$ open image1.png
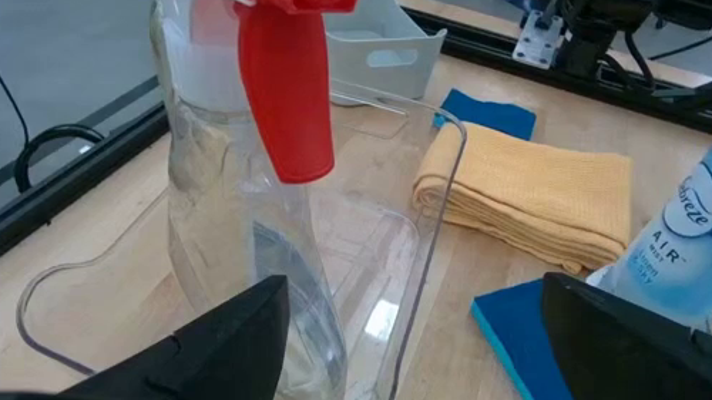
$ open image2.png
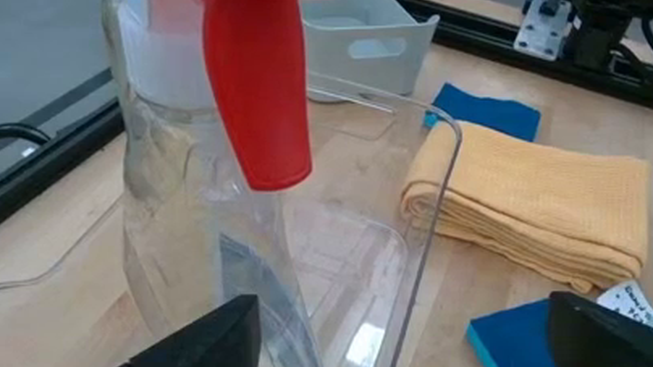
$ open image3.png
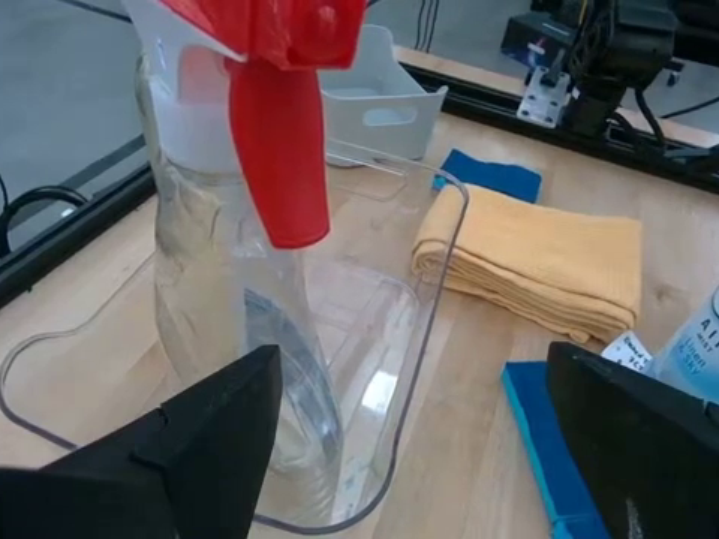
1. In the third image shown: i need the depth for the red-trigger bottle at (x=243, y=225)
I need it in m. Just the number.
0.135
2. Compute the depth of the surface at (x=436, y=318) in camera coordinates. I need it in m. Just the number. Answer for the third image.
0.384
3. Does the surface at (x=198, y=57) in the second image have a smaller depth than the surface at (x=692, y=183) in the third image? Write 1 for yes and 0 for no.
1
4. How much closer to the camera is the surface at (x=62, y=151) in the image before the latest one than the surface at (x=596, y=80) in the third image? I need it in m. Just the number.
0.138
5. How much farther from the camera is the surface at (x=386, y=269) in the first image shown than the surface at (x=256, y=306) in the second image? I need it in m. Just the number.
0.260
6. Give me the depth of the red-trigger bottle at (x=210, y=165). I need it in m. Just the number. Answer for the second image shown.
0.134
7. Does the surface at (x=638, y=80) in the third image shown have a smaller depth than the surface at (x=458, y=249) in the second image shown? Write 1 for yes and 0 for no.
0
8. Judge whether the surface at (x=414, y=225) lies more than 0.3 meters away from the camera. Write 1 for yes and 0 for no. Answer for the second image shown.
1
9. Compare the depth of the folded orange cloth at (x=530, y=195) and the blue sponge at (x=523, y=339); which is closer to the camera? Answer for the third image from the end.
blue sponge
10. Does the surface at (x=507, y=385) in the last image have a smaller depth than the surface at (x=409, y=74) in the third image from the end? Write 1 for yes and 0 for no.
1
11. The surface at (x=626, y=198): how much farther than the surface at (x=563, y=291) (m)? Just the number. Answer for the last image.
0.159
